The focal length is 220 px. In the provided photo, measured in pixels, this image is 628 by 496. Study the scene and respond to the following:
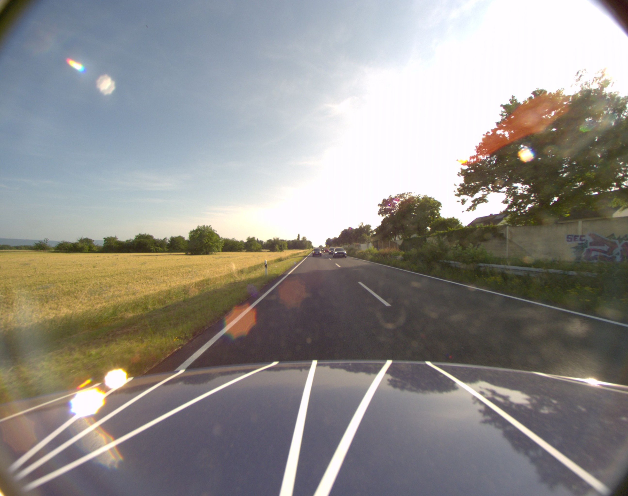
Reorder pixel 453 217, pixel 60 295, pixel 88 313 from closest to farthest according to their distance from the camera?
pixel 88 313, pixel 60 295, pixel 453 217

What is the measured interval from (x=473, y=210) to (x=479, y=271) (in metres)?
20.2

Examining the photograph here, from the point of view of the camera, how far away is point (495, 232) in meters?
23.6

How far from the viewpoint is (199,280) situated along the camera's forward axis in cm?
1389

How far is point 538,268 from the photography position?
6986 millimetres

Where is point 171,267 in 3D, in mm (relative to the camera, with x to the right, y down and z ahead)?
(-15100, 1846, 23122)

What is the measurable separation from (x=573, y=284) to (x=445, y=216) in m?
39.5

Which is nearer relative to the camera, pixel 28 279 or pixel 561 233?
pixel 28 279

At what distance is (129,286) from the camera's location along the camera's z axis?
12.6m

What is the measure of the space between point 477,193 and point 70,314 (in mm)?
31455

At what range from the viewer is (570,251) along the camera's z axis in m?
16.8

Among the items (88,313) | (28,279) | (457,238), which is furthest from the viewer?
(457,238)

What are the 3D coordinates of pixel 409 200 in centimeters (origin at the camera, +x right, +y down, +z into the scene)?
(2140, -1126, 4989)

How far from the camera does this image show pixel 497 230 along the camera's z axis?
23.5 metres

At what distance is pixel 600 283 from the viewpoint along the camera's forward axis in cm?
521

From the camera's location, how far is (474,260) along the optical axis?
946cm

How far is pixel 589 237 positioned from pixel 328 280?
19268mm

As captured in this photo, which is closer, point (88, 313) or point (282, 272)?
point (88, 313)

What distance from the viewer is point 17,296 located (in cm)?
989

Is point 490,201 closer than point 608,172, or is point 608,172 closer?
point 608,172

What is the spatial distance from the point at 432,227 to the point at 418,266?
31.6 metres

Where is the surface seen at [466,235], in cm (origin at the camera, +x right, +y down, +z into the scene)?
(1933, -191, 2815)

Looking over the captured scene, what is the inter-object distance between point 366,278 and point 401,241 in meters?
42.6
